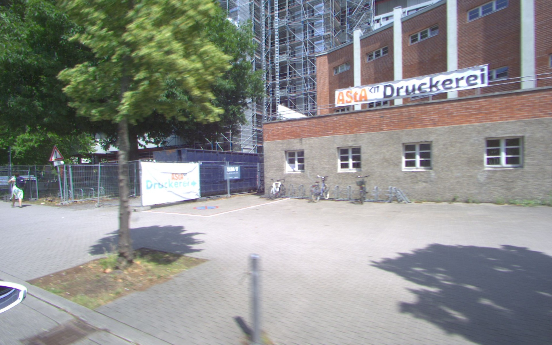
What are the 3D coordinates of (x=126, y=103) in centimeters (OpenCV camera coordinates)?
(-200, -96, 379)

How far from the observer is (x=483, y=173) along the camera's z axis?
36.0 feet

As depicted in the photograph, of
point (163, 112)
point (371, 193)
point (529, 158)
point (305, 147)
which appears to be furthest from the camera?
point (305, 147)

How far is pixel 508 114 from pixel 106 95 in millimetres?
12927

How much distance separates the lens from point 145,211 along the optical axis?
11.2 meters

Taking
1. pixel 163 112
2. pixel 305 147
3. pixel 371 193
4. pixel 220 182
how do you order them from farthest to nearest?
pixel 220 182, pixel 305 147, pixel 371 193, pixel 163 112

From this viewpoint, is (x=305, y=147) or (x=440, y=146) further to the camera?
(x=305, y=147)

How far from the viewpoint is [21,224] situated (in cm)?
861

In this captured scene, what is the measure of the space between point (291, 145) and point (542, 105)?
10.1 m

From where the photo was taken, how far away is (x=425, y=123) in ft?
39.1

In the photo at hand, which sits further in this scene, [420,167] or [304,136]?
[304,136]

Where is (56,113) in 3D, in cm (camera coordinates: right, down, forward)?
(-1113, -312, 1429)

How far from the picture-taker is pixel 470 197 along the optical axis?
440 inches

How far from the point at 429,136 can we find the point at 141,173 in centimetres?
1198

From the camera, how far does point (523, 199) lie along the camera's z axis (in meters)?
10.4

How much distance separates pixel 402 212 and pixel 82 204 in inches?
582

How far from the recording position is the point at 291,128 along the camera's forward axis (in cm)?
1508

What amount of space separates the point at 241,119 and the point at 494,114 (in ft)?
62.6

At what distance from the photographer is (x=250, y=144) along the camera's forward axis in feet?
116

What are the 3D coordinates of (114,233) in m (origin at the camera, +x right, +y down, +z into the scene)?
(-4.13, 1.36, 7.21)

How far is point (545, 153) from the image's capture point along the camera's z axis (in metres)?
10.1

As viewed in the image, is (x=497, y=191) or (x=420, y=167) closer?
(x=497, y=191)

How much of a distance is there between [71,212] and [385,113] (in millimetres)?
13782
